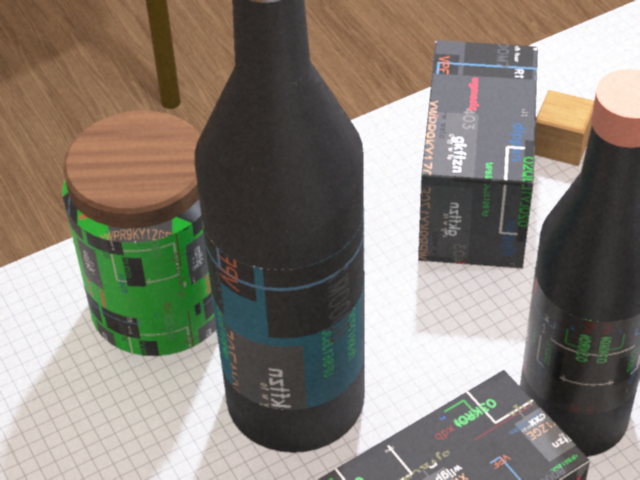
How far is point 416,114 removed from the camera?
3.012ft

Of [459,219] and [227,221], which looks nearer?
[227,221]

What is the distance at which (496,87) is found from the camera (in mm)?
825

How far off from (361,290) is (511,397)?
0.290 feet

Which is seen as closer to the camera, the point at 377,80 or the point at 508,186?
the point at 508,186

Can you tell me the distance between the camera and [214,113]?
0.617 m

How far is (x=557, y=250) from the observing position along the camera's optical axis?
646mm

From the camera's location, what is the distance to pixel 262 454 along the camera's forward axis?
0.751 m

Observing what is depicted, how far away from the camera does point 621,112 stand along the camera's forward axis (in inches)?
22.95

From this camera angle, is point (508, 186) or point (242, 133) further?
point (508, 186)

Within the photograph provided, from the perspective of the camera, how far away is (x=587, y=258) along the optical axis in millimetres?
636

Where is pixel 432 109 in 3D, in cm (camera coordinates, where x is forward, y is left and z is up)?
(81.5, -6.4, 7.5)

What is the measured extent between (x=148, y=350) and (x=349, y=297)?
15.6cm

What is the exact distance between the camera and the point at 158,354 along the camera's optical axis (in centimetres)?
78.7

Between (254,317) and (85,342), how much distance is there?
170mm

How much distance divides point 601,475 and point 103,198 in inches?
11.51

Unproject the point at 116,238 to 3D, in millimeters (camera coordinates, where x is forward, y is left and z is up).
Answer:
(717, 103, 1)
